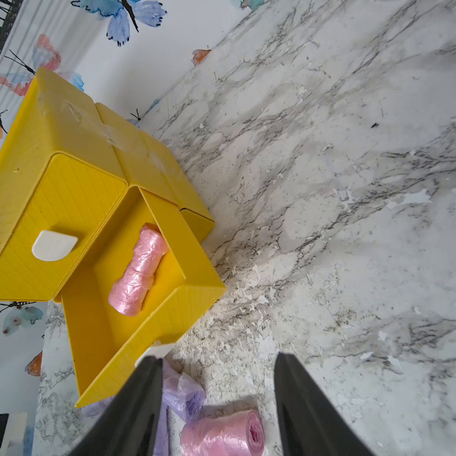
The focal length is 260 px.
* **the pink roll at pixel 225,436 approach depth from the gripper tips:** 8.3 centimeters
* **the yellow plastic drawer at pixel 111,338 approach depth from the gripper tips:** 16.7 centimeters
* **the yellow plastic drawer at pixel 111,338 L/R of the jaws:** left
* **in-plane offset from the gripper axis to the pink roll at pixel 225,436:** right by 1.4 centimeters, down by 21.1 centimeters
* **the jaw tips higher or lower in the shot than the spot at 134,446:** higher
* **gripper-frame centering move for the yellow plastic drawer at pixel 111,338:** left by 12.8 centimeters, down by 17.4 centimeters
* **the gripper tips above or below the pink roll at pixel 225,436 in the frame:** above
